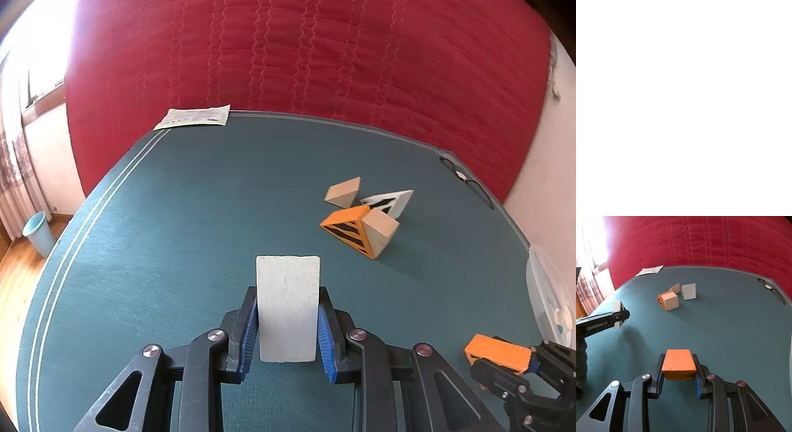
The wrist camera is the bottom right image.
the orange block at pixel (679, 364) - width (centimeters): 2.9
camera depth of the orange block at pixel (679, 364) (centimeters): 9.1
